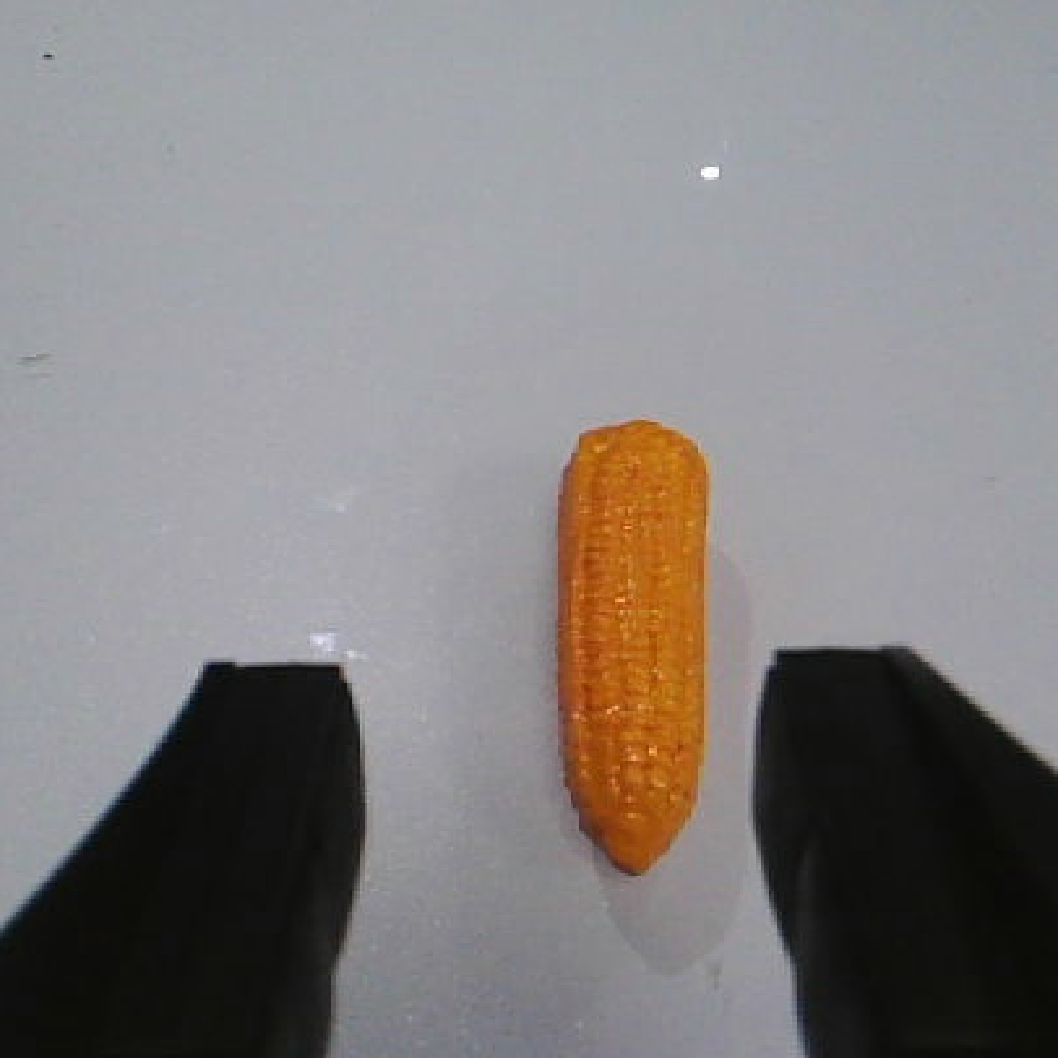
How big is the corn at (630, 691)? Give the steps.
Actual span ~ 13.0 cm
Edge pixels: (628, 871), (634, 423)
Span in pixels = sqrt((634 - 628)**2 + (871 - 423)**2) = 448 px
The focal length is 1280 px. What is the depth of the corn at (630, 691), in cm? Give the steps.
Depth = focal length * actual span / span in pixels = 1280 * 13.0 / 448 = 37.1 cm
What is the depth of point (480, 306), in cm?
49.6
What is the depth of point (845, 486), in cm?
42.7
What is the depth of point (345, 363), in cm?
47.9
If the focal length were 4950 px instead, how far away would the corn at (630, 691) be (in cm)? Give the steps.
Depth = focal length * actual span / span in pixels = 4950 * 13.0 / 448 = 143.6 cm
